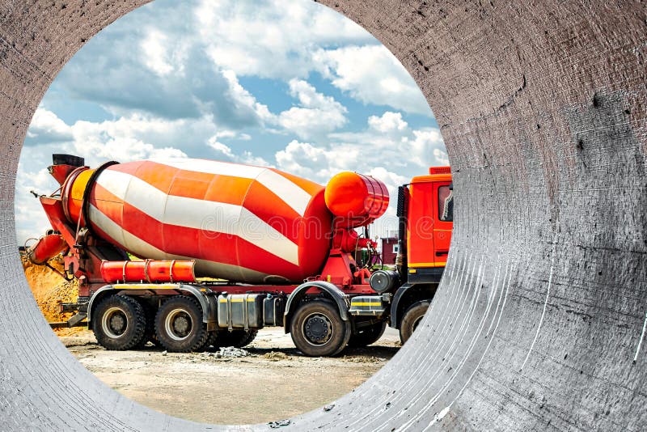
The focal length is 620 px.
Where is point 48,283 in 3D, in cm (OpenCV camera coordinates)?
(-1017, 249, 2288)

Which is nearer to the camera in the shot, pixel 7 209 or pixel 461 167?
pixel 7 209

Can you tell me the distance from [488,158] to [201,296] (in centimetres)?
827

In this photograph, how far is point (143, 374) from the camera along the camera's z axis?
28.6 ft

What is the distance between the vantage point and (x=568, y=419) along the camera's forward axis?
239cm

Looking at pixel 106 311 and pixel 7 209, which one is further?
pixel 106 311

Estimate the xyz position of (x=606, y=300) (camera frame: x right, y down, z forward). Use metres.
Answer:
(1.11, 0.33, 2.43)

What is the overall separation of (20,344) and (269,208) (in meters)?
7.85

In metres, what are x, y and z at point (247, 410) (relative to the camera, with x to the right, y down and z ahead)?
(-0.79, 2.01, 6.41)

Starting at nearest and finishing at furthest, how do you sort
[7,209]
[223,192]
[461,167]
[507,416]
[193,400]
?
[507,416] → [7,209] → [461,167] → [193,400] → [223,192]

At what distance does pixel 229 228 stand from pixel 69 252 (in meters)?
4.00

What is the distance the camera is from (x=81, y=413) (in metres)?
3.39

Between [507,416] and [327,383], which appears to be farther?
[327,383]

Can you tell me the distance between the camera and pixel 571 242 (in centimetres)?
274

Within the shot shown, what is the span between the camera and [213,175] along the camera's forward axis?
11.5m

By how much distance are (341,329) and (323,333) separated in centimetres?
37

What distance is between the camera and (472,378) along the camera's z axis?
10.2 ft

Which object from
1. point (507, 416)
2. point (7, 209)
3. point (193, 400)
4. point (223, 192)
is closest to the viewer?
point (507, 416)

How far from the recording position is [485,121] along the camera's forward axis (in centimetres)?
342

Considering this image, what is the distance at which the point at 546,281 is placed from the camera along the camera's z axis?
9.37ft

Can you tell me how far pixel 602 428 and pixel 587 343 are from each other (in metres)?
0.36

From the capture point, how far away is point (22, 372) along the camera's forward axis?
3.00 metres

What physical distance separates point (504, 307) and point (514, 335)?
0.25 metres
